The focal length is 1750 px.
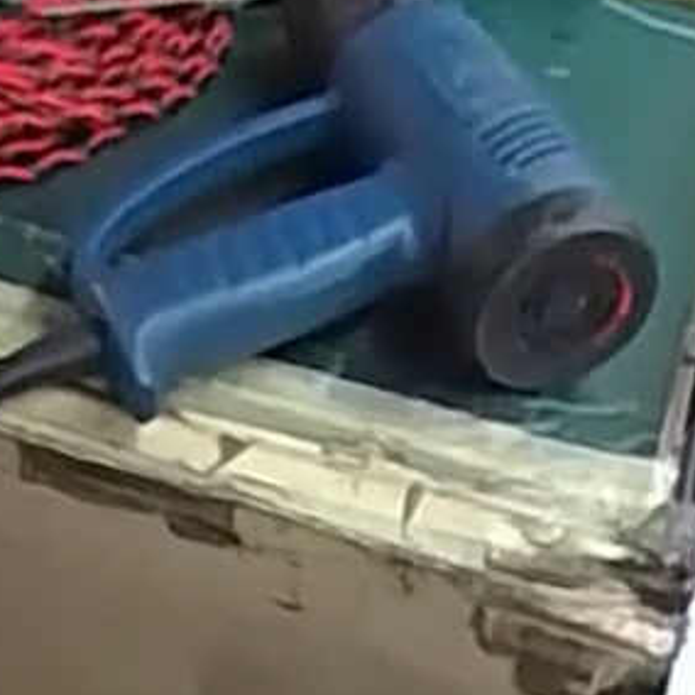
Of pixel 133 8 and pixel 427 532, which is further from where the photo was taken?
pixel 133 8

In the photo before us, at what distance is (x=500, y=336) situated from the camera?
59.9 cm

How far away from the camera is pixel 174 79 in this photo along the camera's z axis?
737 mm

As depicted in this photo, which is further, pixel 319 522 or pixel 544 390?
pixel 544 390

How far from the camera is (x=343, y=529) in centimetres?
55.5

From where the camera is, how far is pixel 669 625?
0.551 meters

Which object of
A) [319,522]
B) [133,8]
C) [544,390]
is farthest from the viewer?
[133,8]

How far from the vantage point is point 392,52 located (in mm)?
680

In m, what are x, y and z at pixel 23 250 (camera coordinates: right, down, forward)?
(-0.120, -0.036, 0.649)

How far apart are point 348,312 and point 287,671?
0.413ft

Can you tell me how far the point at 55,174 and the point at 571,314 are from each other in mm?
210

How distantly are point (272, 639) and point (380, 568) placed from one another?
60mm

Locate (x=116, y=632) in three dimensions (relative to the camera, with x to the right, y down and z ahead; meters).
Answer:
(-0.082, 0.101, 0.616)

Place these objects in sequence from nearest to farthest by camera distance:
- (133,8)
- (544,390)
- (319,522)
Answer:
(319,522) → (544,390) → (133,8)

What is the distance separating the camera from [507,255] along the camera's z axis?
601 millimetres

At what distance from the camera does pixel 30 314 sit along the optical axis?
0.616 meters

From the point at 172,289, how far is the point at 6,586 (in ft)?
0.422

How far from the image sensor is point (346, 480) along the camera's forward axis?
1.872 feet

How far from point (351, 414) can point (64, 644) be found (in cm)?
13.7

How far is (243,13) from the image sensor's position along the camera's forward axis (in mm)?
785

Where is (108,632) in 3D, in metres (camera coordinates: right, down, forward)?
(-0.085, 0.101, 0.617)

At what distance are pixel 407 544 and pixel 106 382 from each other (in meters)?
0.114
